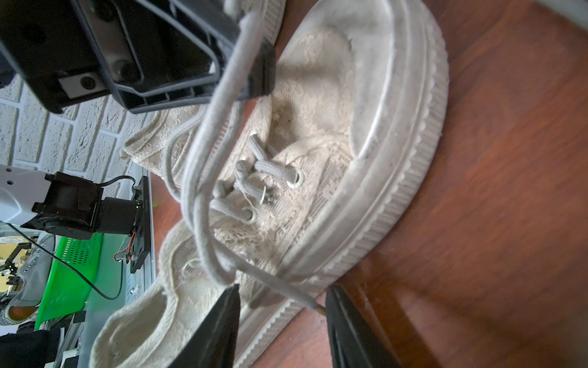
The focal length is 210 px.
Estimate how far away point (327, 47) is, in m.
0.091
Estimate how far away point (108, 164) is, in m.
0.619
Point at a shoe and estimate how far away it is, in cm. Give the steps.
Pixel: (321, 171)
Opposite edges: (185, 155), (386, 233)
Size in pixels = sqrt((386 - 185)**2 + (233 - 155)**2) = 216 px
Physical size ~ 8.5 cm
Distance = focal length * physical size / size in pixels = 210 * 8.5 / 216 = 8.3 cm
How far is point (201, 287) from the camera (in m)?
0.110
